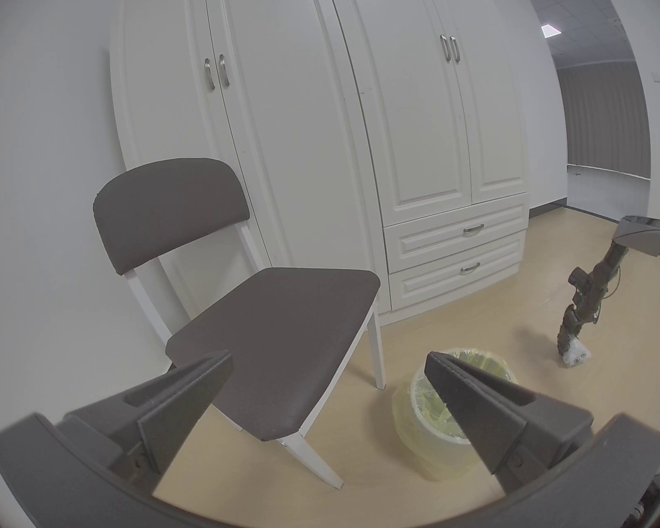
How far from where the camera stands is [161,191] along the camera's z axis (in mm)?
380

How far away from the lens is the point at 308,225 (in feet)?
2.212

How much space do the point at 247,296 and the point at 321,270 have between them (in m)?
0.193

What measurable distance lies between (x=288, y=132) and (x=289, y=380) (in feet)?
2.016

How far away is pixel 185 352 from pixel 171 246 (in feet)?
0.764

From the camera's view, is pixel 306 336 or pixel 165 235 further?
pixel 165 235

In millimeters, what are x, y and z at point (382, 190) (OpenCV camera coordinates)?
(173, -240, 664)

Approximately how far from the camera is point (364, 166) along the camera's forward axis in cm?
62.5

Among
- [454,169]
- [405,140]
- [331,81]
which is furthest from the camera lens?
[454,169]

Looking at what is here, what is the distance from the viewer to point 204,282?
690 mm

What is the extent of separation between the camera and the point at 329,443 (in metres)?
0.509

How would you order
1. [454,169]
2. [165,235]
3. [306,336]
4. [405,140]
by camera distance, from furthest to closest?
[454,169]
[405,140]
[165,235]
[306,336]

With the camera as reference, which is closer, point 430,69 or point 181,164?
point 181,164

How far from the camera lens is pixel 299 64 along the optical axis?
46.8 cm

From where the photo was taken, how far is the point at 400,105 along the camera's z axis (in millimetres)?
557

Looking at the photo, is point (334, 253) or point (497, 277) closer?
point (334, 253)

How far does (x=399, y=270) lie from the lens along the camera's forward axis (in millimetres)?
794

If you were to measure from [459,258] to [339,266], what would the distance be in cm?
52.1

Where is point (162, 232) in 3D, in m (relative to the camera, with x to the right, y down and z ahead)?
(-0.365, -0.065, 0.387)

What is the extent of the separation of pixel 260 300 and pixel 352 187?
0.433 metres

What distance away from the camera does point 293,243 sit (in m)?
0.690

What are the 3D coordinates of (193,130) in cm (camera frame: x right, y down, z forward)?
(-40.8, -39.3, 49.6)

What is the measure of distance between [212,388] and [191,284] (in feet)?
2.483
